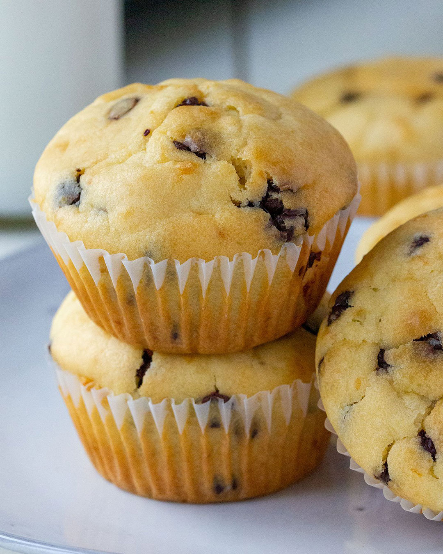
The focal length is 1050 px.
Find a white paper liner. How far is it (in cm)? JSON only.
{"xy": [183, 408], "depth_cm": 24.7}
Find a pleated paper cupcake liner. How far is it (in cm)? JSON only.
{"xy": [201, 289], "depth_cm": 23.9}
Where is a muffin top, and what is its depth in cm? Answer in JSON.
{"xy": [193, 172], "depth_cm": 23.4}
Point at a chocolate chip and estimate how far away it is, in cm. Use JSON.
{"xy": [143, 367], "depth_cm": 25.2}
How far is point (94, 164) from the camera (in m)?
0.241
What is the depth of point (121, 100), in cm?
25.6
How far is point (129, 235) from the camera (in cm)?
23.2
